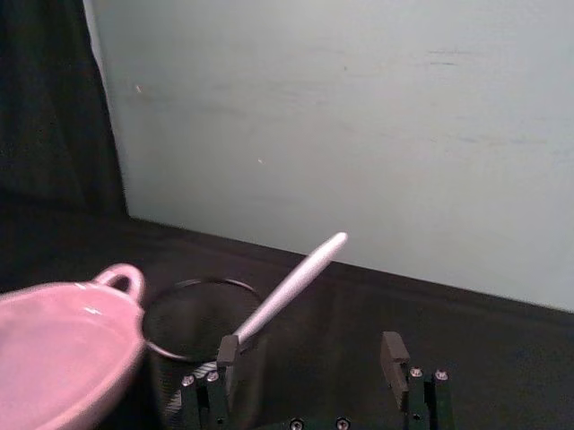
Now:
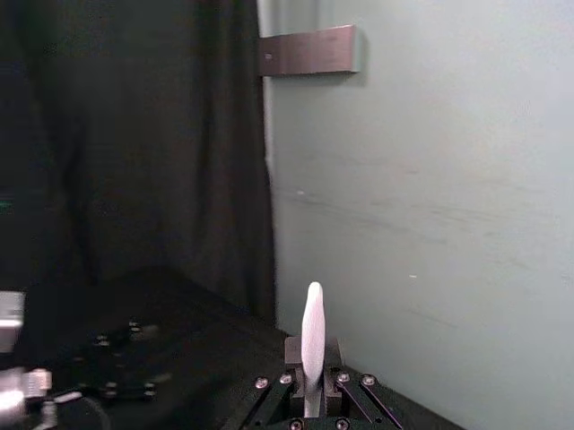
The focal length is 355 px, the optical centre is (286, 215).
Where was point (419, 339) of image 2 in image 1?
[272, 224]
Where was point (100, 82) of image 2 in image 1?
out of view
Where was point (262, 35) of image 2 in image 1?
out of view
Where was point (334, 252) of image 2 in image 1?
[183, 150]
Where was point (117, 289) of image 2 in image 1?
out of view
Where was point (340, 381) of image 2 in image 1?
on the gripper
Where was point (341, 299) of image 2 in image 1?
[196, 201]
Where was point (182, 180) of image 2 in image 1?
out of view
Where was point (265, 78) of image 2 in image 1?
out of view
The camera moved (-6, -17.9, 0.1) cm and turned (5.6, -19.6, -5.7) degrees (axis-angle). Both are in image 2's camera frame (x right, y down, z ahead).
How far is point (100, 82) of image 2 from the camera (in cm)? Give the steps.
Same point in image 1: out of view, so can't triangulate
Depth by eye ≈ 73.5 cm
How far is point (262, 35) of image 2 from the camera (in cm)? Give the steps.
Same point in image 1: out of view, so can't triangulate
Depth by eye ≈ 85.8 cm
